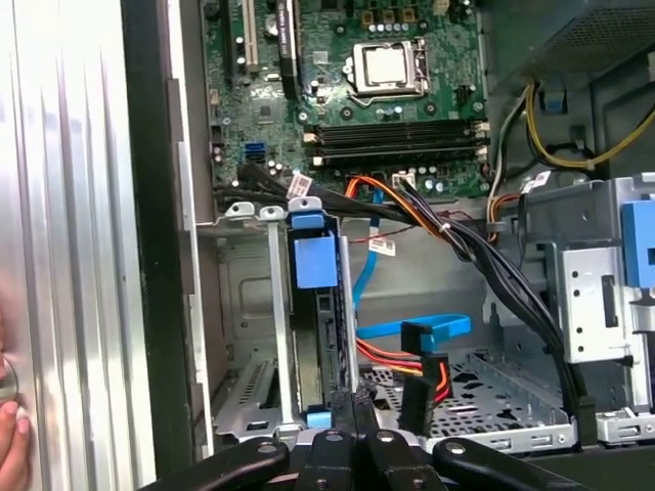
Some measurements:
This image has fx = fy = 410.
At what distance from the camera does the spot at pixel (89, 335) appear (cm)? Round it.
36
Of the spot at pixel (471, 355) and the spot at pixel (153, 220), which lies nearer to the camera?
spot at pixel (153, 220)
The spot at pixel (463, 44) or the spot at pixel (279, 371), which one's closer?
spot at pixel (279, 371)
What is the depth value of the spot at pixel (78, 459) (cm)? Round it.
36
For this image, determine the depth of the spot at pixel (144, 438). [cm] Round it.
37
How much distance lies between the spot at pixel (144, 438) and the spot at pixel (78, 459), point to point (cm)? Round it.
6
